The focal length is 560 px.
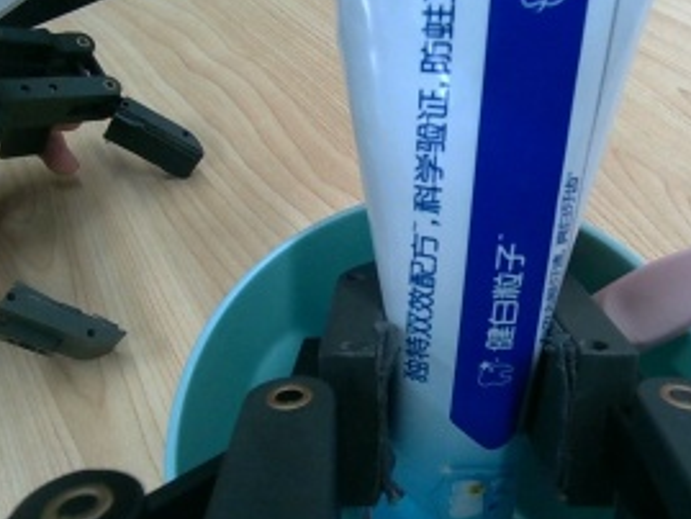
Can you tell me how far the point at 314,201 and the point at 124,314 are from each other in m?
0.092

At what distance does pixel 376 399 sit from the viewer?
69 mm

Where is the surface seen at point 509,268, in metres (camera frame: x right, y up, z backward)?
(0.020, -0.001, -0.066)

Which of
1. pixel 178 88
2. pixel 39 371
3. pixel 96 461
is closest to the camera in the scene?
pixel 96 461

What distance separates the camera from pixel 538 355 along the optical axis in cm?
7.2

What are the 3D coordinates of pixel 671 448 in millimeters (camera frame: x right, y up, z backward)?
(33, -19, -53)

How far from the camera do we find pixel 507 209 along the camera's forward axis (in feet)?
0.208

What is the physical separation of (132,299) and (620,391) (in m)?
0.213

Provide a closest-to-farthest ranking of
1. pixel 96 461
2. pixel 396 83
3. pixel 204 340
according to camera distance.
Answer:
pixel 396 83 → pixel 204 340 → pixel 96 461

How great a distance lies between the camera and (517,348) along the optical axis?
0.229ft

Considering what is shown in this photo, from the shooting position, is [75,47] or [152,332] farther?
[75,47]

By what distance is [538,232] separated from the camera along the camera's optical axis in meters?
0.065

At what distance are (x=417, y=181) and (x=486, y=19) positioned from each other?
1.9 cm

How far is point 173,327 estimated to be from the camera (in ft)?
0.746

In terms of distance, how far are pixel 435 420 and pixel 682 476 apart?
0.032m

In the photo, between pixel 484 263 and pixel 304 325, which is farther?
pixel 304 325

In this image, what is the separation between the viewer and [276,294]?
0.337ft

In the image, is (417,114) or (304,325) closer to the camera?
(417,114)

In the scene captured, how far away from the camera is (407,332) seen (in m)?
0.073

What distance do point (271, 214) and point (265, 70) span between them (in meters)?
0.110

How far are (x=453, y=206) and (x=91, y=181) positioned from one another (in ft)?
0.874

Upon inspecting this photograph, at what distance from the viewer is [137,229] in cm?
26.4

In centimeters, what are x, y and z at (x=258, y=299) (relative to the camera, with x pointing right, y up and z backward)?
(-1.6, -0.8, -11.0)
